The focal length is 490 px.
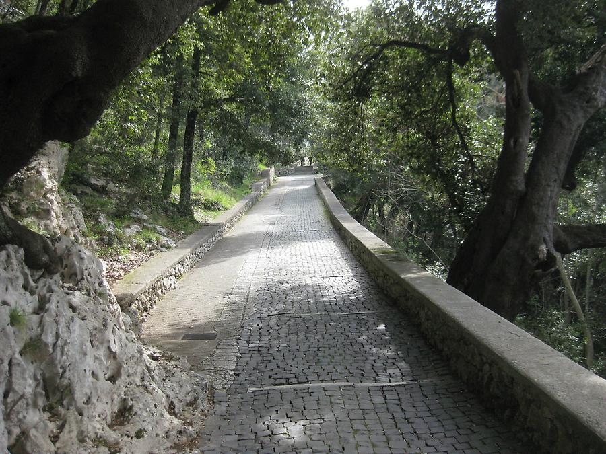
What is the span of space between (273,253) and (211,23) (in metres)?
5.30

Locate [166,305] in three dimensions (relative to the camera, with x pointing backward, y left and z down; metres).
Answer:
(-7.85, 2.18, 1.25)

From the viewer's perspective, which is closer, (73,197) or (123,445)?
(123,445)

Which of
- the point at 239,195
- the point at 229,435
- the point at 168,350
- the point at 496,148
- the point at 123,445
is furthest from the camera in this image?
the point at 239,195

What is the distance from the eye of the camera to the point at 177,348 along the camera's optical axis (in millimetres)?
5887

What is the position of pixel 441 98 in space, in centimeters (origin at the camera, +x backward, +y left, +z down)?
(-1073, -302, -281)

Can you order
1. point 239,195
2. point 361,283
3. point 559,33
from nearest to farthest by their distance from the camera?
point 559,33 → point 361,283 → point 239,195

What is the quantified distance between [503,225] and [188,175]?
1016 cm

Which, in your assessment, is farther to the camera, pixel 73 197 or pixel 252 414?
pixel 73 197

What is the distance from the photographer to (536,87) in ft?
25.1

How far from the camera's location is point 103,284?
4230 millimetres

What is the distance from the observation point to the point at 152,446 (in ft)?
10.8

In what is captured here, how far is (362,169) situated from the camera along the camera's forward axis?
13.0 metres

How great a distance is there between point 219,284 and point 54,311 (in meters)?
5.95

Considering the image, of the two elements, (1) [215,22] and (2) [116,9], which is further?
(1) [215,22]

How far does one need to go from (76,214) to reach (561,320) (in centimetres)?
987

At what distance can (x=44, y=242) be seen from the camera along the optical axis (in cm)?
356

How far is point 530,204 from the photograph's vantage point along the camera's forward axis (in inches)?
285

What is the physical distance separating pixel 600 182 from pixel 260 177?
25.3m

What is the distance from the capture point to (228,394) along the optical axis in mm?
4590

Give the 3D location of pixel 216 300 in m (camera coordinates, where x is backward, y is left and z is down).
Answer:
(-7.96, 1.40, 1.20)

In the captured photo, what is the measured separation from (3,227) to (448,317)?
155 inches

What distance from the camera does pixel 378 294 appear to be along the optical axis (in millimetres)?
7957
